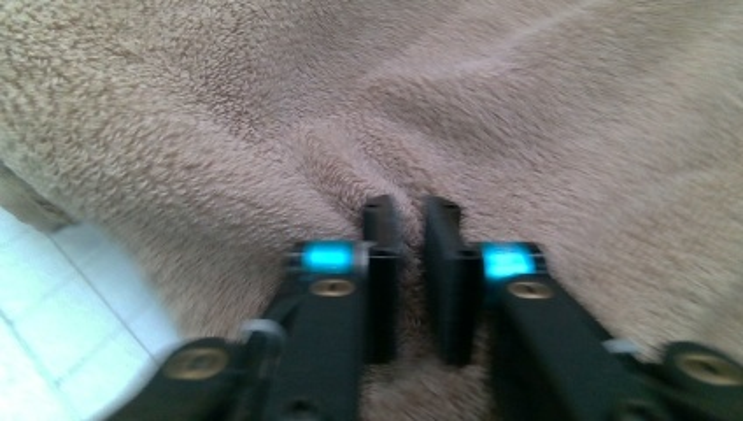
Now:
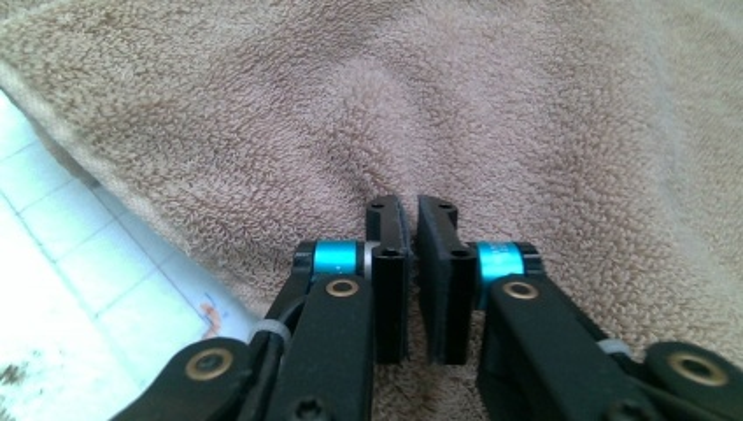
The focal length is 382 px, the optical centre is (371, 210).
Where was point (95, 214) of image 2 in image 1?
[55, 267]
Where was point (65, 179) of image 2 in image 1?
[22, 229]
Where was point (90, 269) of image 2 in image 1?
[50, 329]
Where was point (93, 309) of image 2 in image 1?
[53, 375]
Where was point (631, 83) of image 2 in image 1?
[619, 99]
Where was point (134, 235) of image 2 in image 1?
[97, 289]
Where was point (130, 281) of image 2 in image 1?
[94, 341]
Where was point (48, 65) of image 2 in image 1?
out of view
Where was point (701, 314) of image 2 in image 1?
hidden
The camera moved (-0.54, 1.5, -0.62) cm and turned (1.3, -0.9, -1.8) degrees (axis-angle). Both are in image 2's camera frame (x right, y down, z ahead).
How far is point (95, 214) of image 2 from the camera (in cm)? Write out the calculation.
Same point in image 1: (55, 267)
Lens distortion: small
Without the rotation = (55, 267) rotated by (-1.3, 0.9, 1.8) degrees = (62, 265)
Shift in y = 265 - 214 = 51 px
Pixels from centre = 265 - 210 = 55 px
Depth = (focal length × move down - pixels from centre × move ahead) / shift = (382 × 1.5 - 55 × (-0.62)) / 51 = (573 - (-34.1)) / 51 = 607.1 / 51 = 11.9 cm
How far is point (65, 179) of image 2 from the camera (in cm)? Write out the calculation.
Same point in image 1: (22, 229)
Lens distortion: small
Without the rotation = (22, 229) rotated by (-1.3, 0.9, 1.8) degrees = (32, 227)
Shift in y = 227 - 179 = 48 px
Pixels from centre = 227 - 210 = 17 px
Depth = (focal length × move down - pixels from centre × move ahead) / shift = (382 × 1.5 - 17 × (-0.62)) / 48 = (573 - (-10.54)) / 48 = 583.54 / 48 = 12.2 cm
